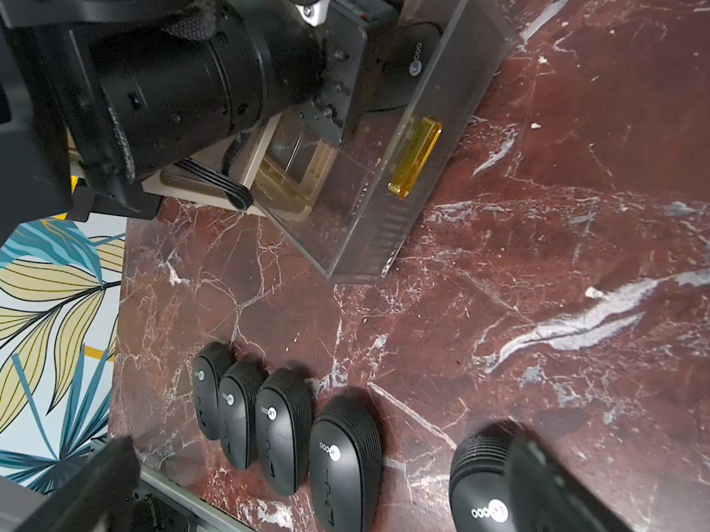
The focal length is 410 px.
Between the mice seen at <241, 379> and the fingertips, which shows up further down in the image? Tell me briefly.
In the image, the fingertips appear further down.
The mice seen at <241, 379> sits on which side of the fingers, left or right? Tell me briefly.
Confirmed: left.
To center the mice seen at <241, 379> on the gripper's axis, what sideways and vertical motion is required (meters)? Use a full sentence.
Move the gripper 0.078 meters to the left and 0.218 meters down.
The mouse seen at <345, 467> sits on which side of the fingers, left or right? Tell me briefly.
Confirmed: right.
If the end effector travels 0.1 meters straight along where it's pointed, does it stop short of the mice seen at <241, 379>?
Yes.
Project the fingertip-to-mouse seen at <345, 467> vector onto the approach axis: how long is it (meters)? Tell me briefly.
0.128 meters ahead.
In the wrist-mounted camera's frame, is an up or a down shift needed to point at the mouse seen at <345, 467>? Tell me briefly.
Shift down.
